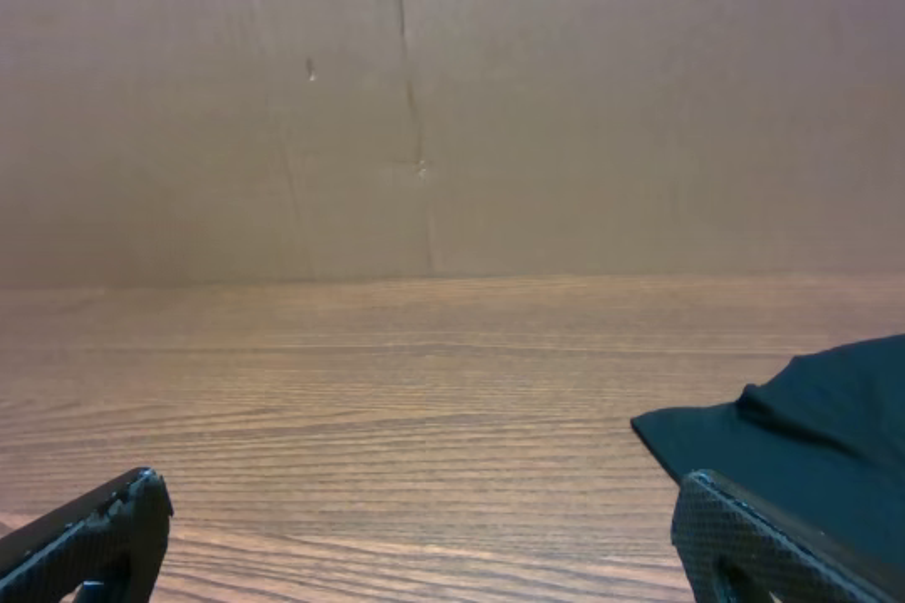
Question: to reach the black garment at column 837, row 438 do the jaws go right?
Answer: yes

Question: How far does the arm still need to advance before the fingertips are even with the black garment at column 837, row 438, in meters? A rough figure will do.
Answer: roughly 0.20 meters

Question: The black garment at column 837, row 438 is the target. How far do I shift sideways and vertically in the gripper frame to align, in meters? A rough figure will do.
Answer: right 0.26 meters, down 0.15 meters

